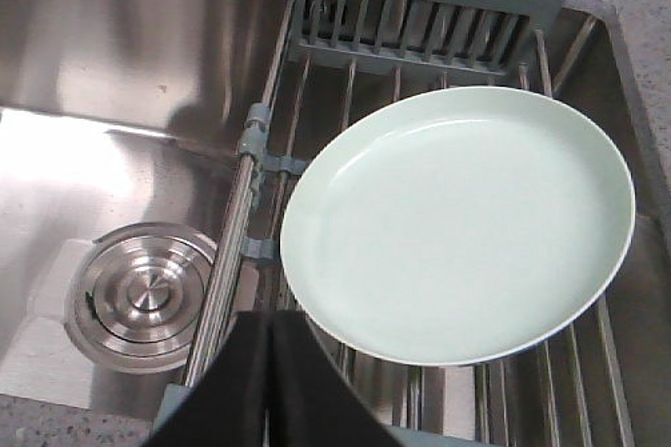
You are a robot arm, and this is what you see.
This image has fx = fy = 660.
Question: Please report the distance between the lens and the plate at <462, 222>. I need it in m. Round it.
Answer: 0.37

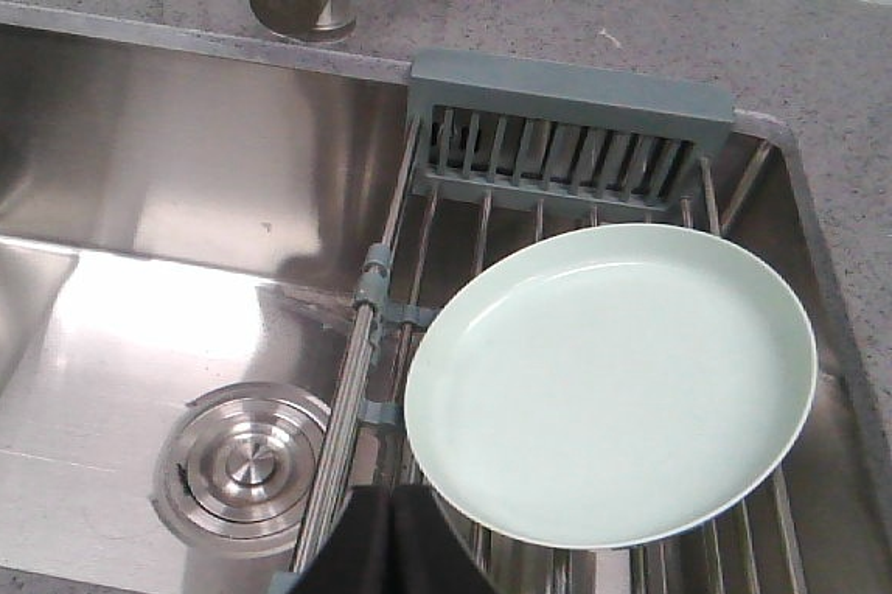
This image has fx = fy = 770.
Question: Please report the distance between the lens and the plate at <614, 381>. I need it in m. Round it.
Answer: 0.38

